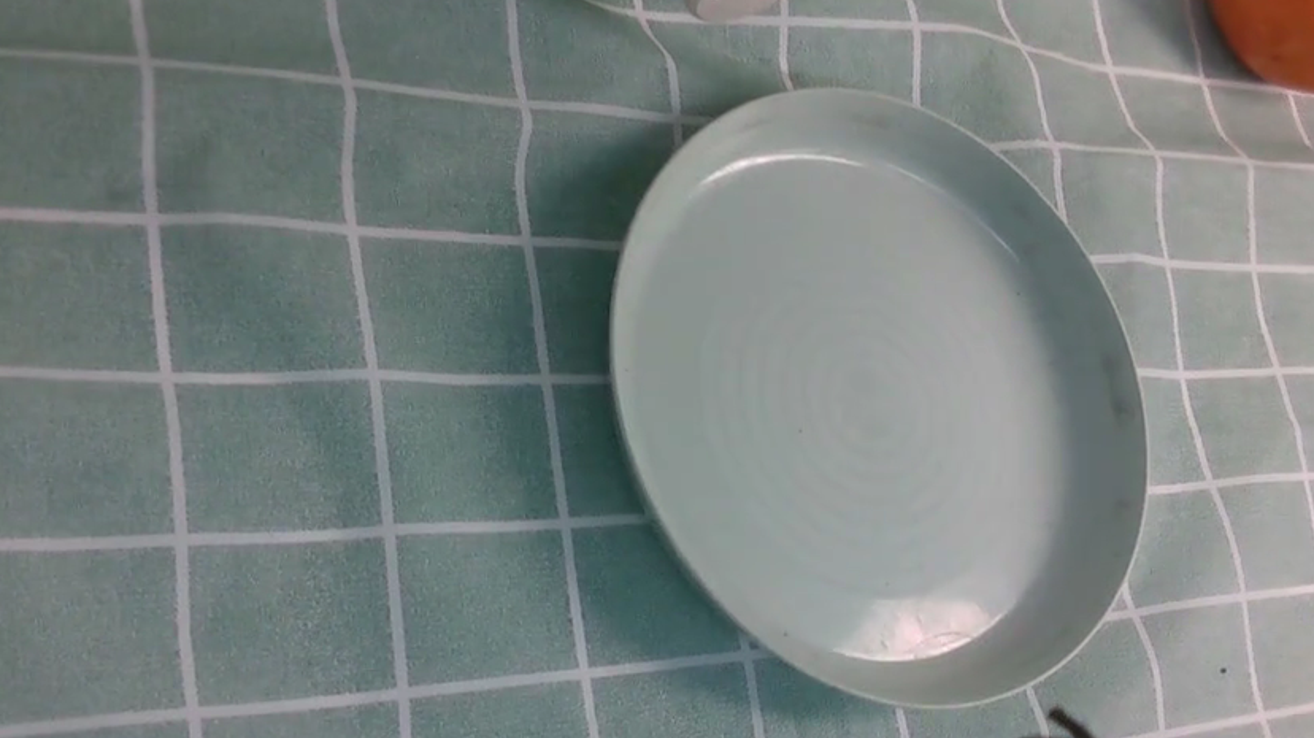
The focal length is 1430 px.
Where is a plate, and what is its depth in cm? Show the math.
Pixel: (875, 399)
Endpoints: (694, 135), (1061, 666)
Size in pixels = √((1061 − 694)² + (666 − 135)²) = 645 px
True size ≈ 19.0 cm
Depth = focal length × true size ÷ size in pixels = 1430 × 19.0 ÷ 645 = 42.1 cm
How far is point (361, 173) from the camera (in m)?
0.37
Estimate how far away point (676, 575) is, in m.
0.39
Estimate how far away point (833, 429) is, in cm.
41.9
